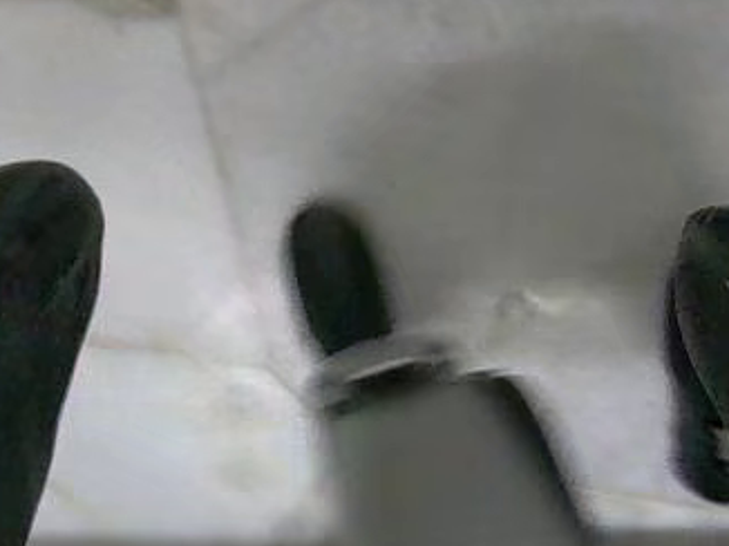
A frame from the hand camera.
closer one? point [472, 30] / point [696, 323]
point [696, 323]
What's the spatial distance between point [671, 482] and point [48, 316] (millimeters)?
693
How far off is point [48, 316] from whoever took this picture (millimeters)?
86
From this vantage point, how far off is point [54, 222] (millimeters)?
87
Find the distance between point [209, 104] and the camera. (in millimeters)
648
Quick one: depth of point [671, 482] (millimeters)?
710
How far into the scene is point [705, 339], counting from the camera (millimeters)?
100
